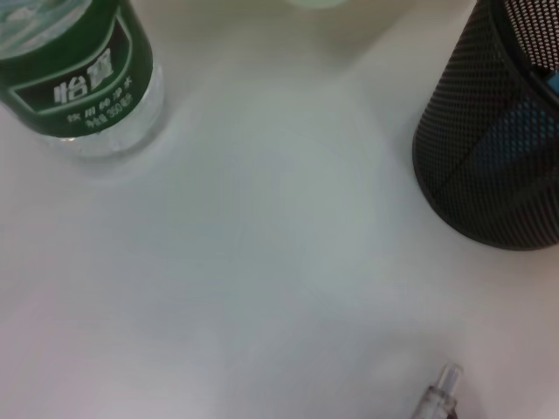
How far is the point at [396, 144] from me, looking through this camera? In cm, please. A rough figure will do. about 22 centimetres
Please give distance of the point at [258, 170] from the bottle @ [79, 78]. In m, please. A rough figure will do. about 0.08 metres
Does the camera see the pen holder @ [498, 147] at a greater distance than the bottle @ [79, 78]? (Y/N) N
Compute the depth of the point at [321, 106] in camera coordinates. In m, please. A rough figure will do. about 0.23 metres
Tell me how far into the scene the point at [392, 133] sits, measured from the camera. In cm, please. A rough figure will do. about 23 centimetres
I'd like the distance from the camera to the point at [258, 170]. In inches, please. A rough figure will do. about 9 inches
